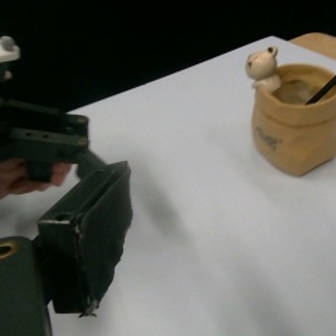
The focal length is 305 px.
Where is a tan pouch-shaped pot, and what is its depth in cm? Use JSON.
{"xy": [296, 122], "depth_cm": 23.9}
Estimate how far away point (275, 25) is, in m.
1.309
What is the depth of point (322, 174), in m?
0.278
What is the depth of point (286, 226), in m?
0.245
